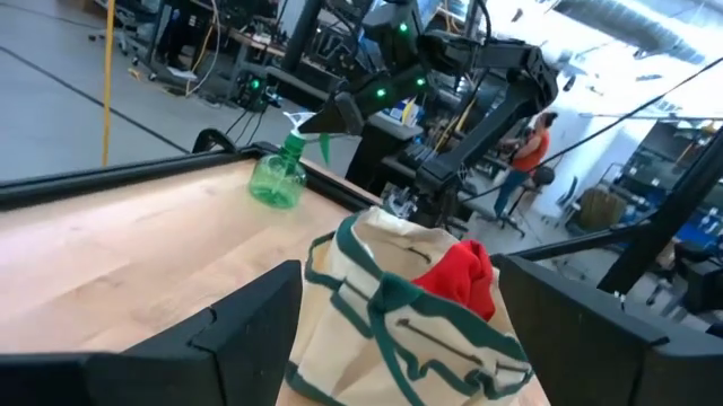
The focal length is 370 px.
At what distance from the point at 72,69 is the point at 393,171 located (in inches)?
145.45

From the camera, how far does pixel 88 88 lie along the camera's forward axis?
3.045 metres

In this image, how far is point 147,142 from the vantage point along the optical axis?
2656 millimetres

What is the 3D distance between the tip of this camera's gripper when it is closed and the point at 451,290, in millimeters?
190

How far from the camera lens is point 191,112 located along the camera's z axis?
12.483ft

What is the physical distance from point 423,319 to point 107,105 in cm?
112.2

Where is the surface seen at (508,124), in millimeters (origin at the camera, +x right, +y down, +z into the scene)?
(272, -154, 685)

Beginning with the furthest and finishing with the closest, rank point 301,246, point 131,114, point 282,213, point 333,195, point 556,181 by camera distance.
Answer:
point 556,181, point 131,114, point 333,195, point 282,213, point 301,246

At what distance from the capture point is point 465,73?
549 mm

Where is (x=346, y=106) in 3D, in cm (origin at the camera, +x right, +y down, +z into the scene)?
(-2.4, -13.0, 47.7)

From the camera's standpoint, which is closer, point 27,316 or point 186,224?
point 27,316

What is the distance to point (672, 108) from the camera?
430.7cm

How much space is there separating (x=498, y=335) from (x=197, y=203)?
1.366 feet

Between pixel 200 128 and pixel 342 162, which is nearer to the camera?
pixel 342 162

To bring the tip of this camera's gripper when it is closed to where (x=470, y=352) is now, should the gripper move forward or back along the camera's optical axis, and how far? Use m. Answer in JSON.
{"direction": "forward", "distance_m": 0.121}

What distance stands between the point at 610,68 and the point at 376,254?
5431mm

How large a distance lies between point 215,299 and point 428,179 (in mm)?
460

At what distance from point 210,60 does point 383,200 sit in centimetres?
448.5

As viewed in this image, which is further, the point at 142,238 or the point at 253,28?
the point at 253,28

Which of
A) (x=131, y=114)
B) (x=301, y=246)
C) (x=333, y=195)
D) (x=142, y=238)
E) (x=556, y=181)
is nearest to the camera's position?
(x=142, y=238)

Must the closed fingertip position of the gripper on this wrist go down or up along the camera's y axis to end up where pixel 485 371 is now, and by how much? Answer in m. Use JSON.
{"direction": "down", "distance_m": 0.087}

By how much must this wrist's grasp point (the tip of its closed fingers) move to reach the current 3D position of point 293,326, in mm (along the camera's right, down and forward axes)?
(-29, 13, -13)

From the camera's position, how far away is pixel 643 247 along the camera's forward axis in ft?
2.106

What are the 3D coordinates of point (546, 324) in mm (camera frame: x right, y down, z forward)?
(42, 27, 84)

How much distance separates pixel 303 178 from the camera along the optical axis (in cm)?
61.0

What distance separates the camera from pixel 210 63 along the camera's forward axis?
14.795 feet

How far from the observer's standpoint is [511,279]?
10.0 centimetres
